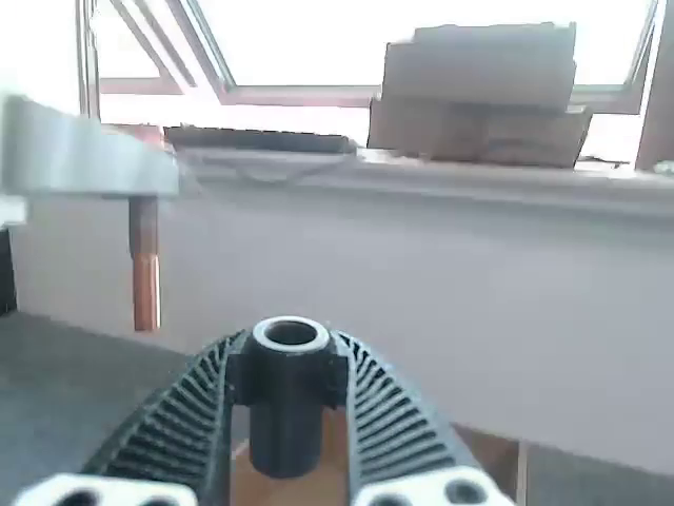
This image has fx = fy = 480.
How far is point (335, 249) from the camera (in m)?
0.486
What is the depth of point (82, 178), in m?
0.113
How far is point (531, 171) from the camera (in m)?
0.328
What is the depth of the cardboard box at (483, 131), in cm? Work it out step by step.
Actual span ≈ 14.9 cm
Opposite edges: (370, 125), (584, 138)
Span in the image = √((584 - 370)² + (138 - 125)²) = 214 px
Depth = focal length × actual span / span in the image = 480 × 14.9 / 214 = 33.4 cm
